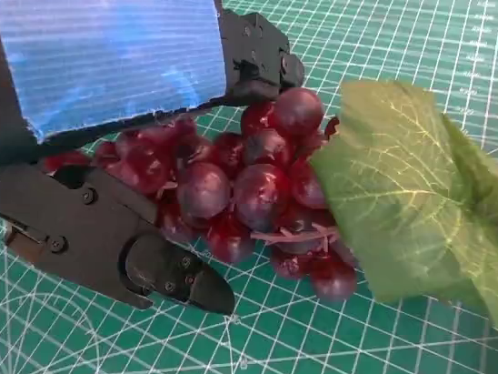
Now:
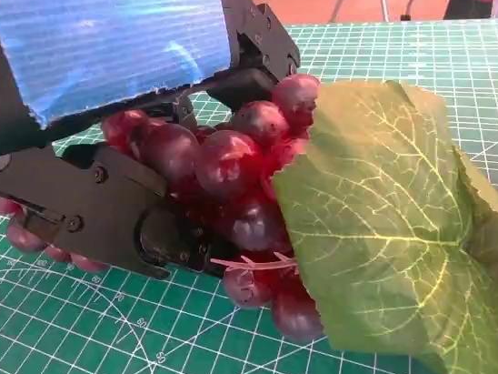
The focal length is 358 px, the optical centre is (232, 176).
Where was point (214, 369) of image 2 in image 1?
[272, 297]
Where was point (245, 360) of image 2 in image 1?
[296, 294]
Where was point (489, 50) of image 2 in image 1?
out of view
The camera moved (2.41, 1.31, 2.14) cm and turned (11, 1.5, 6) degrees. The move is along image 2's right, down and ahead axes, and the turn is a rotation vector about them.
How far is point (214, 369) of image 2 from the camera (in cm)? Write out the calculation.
In image 1: (272, 297)
Lens distortion: small
With the camera's turn undone = (272, 297) rotated by (-11, -1.5, -6) degrees = (283, 374)
Disparity in x = 283 - 214 = 69 px
Pixels from centre = 283 - 232 = 51 px
Depth = (focal length × move right - pixels from centre × move ahead) / disparity = (358 × 2.41 - 51 × 2.14) / 69 = (862.78 - 109.14) / 69 = 753.64 / 69 = 10.9 cm
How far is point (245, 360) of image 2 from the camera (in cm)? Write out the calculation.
In image 1: (296, 294)
Lens distortion: small
With the camera's turn undone = (296, 294) rotated by (-11, -1.5, -6) degrees = (308, 368)
Disparity in x = 308 - 245 = 63 px
Pixels from centre = 308 - 232 = 76 px
Depth = (focal length × move right - pixels from centre × move ahead) / disparity = (358 × 2.41 - 76 × 2.14) / 63 = (862.78 - 162.64) / 63 = 700.14 / 63 = 11.1 cm
